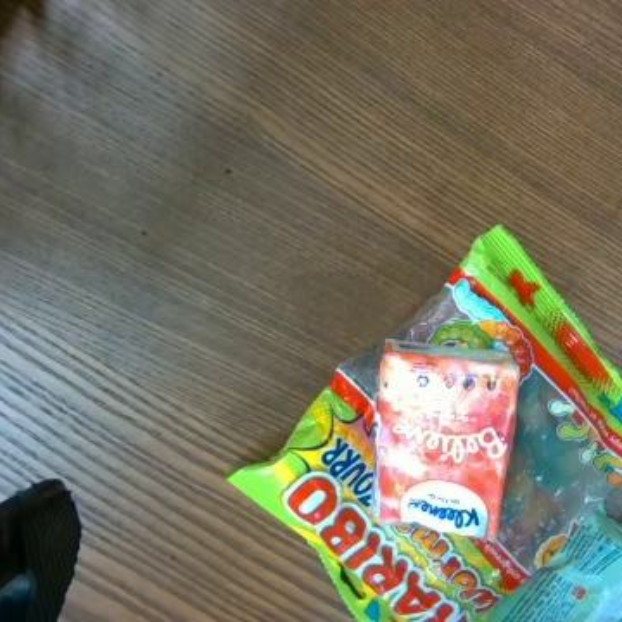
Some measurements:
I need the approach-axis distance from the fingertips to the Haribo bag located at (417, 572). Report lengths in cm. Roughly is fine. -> 10 centimeters
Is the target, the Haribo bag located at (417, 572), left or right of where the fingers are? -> Right
